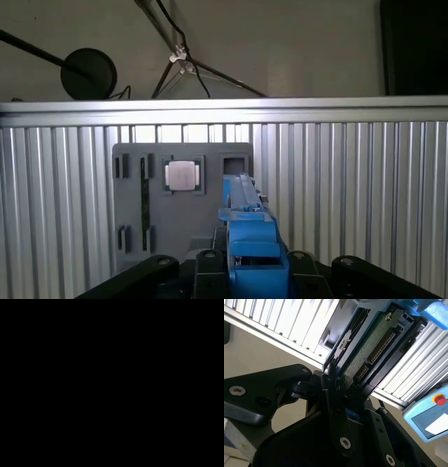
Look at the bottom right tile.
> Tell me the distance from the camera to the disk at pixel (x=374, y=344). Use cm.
10 centimeters
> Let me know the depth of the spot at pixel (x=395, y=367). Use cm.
43 centimeters
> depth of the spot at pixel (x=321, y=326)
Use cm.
37 centimeters
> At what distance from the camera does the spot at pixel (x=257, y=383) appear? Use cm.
8 centimeters
